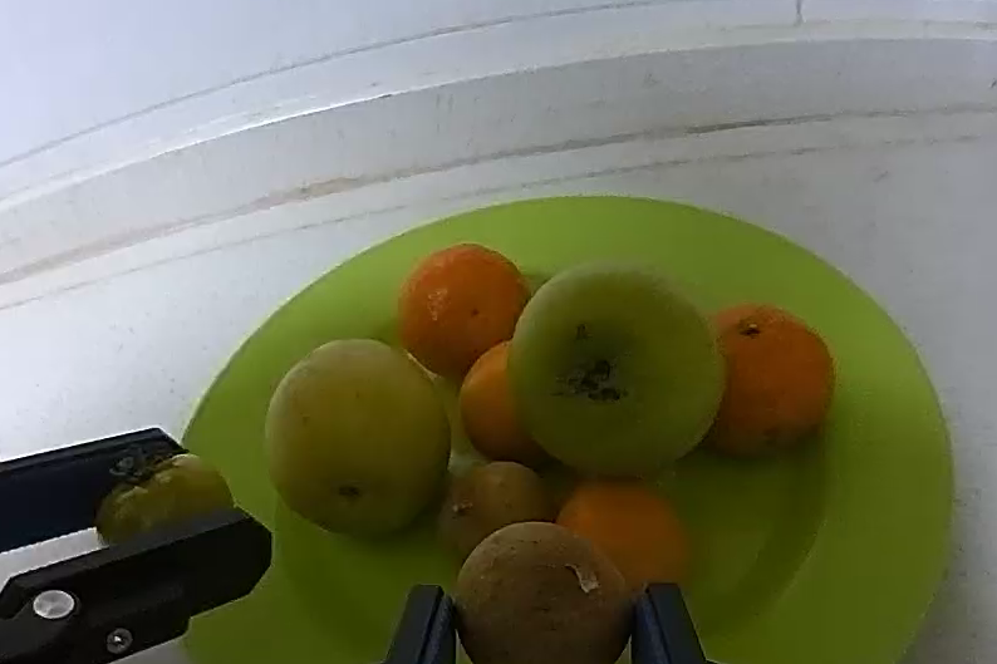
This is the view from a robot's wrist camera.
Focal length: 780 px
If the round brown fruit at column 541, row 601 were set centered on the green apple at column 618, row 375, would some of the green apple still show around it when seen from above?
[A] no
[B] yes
[B]
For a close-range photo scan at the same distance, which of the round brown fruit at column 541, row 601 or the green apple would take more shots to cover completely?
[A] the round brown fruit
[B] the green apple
[B]
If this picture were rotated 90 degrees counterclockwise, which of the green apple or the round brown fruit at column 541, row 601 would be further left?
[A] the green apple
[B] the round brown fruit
[A]
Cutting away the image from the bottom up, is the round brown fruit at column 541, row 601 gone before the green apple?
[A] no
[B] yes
[B]
